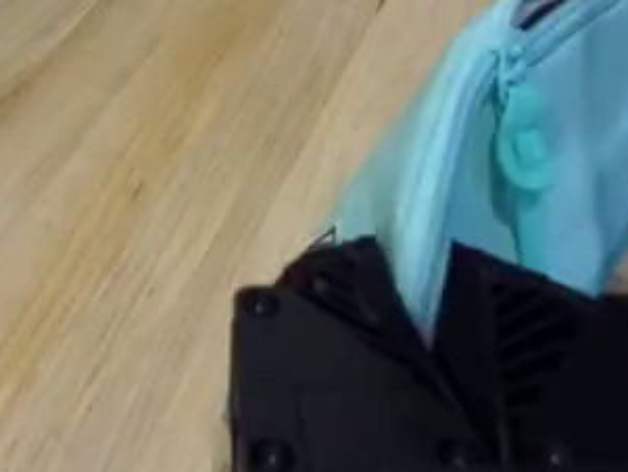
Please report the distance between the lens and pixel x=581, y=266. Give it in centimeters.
Its depth is about 23.1 cm.
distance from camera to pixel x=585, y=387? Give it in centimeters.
About 14.2 cm.
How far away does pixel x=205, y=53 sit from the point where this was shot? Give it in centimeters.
I'd say 36.4 cm.
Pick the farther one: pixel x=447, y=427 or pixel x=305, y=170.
pixel x=305, y=170
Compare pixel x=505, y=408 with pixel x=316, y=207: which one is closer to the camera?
I'd say pixel x=505, y=408.
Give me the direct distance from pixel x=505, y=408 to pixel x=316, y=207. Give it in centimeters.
Straight line: 18.1 cm.
